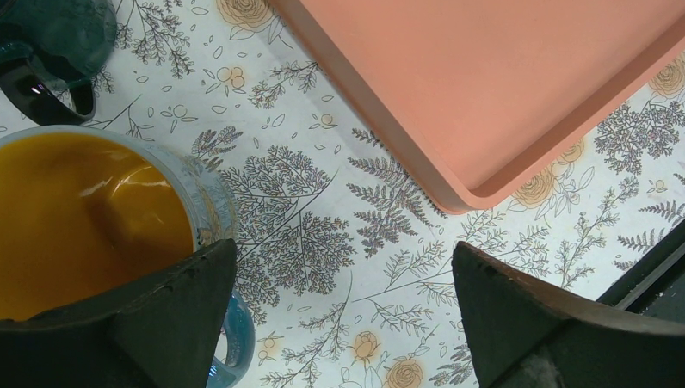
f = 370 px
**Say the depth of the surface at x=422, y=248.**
26.4 centimetres

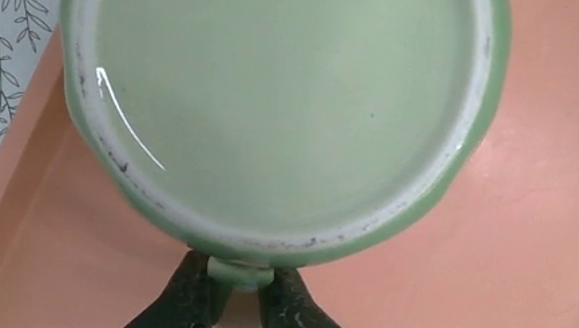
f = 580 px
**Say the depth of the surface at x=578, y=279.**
20.7 centimetres

